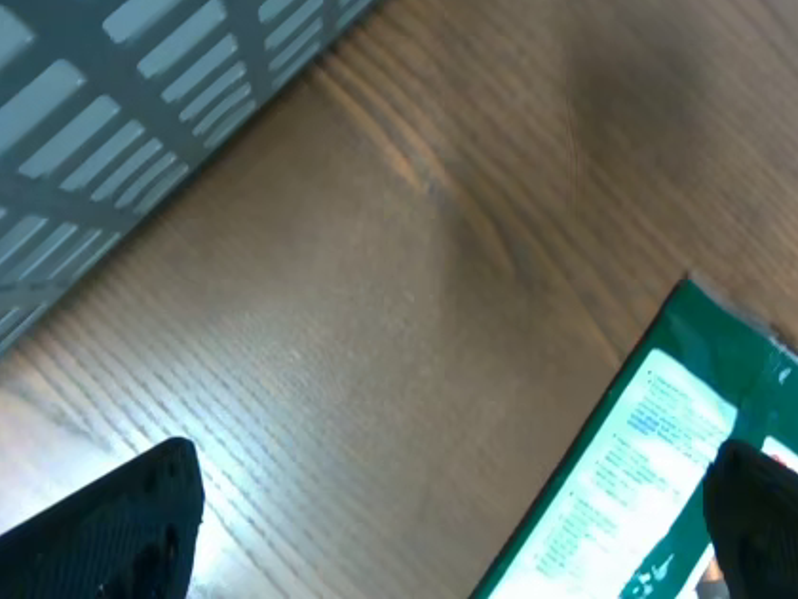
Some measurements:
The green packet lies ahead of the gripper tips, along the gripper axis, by 6.8 inches.
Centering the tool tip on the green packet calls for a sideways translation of 5.1 inches right.
